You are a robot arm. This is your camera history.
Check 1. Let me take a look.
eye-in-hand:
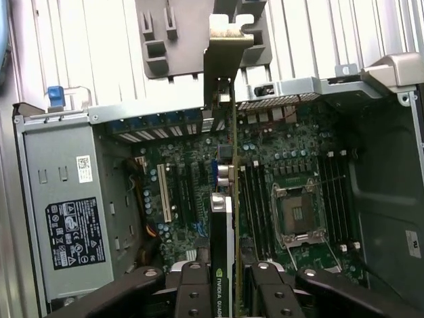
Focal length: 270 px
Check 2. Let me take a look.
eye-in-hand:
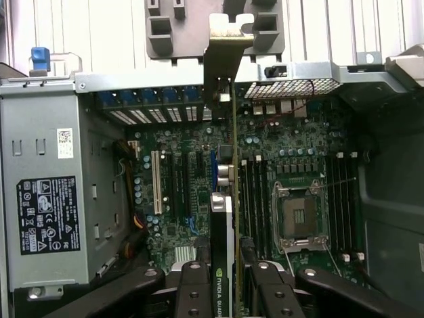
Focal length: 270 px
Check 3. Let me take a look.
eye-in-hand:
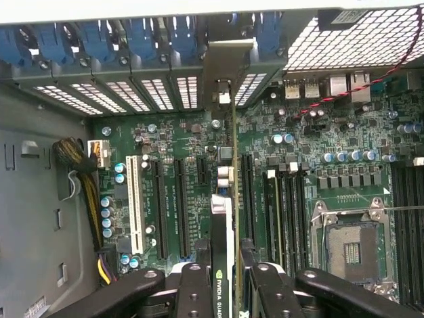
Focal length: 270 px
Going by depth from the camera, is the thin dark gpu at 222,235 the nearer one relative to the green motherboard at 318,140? Yes
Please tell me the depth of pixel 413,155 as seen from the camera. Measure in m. 0.254 meters
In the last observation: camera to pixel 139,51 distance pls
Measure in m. 0.128 meters
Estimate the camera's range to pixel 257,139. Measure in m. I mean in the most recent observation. 0.249 meters
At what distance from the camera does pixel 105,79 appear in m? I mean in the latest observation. 0.145 meters
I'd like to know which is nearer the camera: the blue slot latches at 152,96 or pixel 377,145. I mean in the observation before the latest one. The blue slot latches at 152,96
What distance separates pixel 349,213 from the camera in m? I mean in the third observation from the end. 0.414 meters
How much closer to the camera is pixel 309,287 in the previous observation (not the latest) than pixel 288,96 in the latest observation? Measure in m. 0.140 meters
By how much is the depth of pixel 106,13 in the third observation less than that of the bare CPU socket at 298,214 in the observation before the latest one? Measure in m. 0.282 meters
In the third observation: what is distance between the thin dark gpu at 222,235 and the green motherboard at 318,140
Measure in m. 0.163 meters
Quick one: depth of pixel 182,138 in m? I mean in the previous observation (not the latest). 0.377 meters
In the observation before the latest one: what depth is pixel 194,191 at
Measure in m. 0.374 meters
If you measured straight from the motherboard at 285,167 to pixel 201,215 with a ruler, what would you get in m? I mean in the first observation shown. 0.147 meters
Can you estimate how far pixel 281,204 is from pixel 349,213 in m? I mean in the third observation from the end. 0.109 meters
